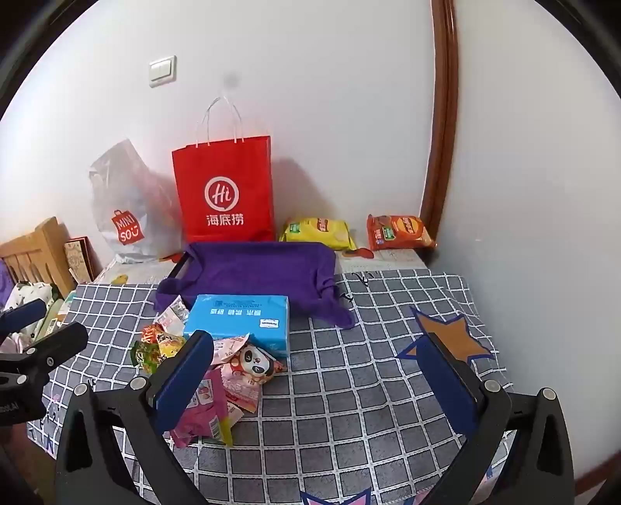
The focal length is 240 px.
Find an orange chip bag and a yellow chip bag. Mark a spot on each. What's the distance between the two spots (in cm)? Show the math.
Orange chip bag: pixel (389, 232), depth ≈ 62.4 cm
Yellow chip bag: pixel (330, 232), depth ≈ 60.7 cm
Gap across the image ≈ 16.0 cm
Depth gap = 62.4 - 60.7 = 1.7 cm
Distance = √(gap across the image² + depth gap²) = √(16.0² + 1.7²) = 16.1 cm
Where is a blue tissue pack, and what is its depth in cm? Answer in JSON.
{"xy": [262, 316], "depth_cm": 33.1}
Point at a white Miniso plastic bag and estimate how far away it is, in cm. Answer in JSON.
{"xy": [136, 218], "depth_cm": 45.3}
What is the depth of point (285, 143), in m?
0.575
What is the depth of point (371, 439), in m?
0.231
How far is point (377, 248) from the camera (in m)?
0.620
